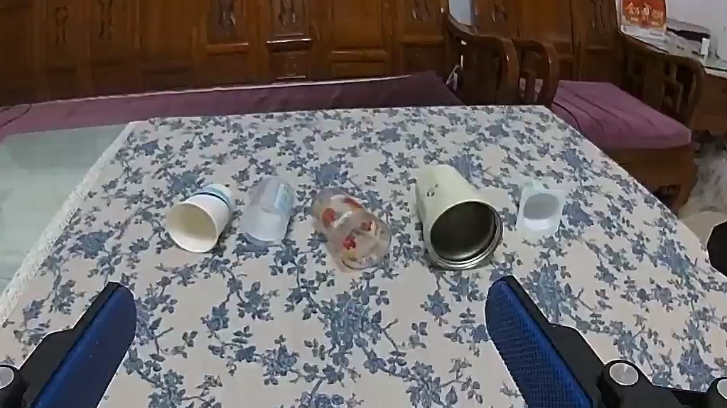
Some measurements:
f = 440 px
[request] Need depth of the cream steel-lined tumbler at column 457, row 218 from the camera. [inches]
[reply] Approximately 18.7 in.
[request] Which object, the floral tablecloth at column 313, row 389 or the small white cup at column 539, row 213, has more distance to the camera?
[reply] The small white cup is deeper.
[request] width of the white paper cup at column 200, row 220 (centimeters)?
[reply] Looks like 6.7 cm.
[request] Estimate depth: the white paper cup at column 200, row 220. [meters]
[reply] I'd say 0.514 m.
